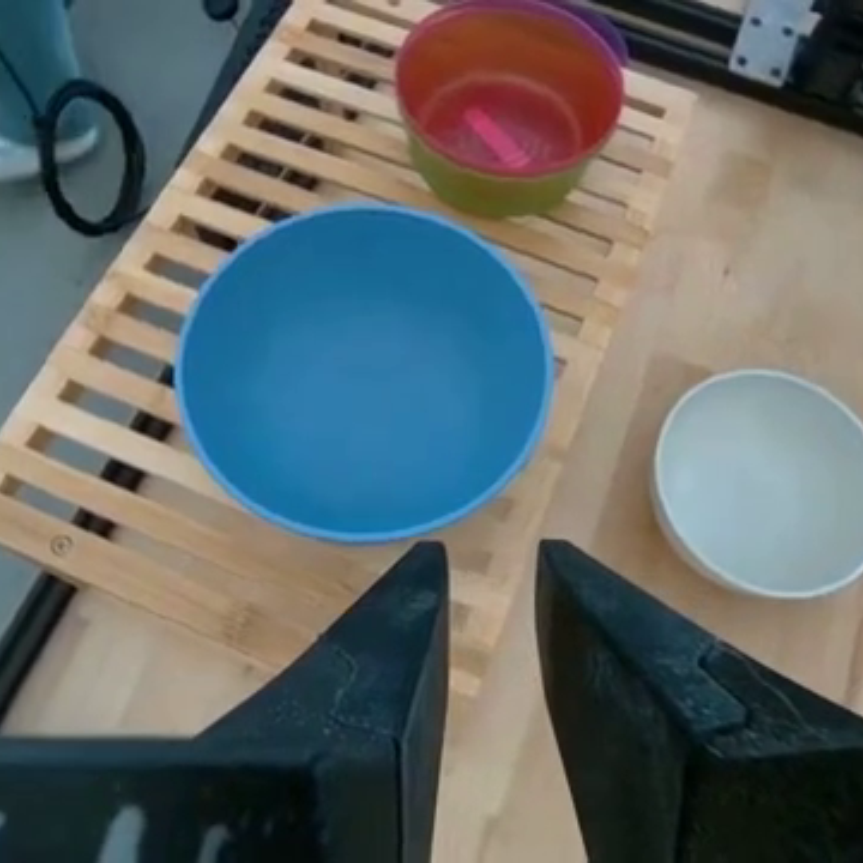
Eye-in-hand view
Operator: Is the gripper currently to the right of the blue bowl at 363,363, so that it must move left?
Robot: yes
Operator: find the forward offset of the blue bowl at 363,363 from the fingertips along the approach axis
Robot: 0.250 m
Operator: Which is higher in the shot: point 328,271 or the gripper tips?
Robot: point 328,271
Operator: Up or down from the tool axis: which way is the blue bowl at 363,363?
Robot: down
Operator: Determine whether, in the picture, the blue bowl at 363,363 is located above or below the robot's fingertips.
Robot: above
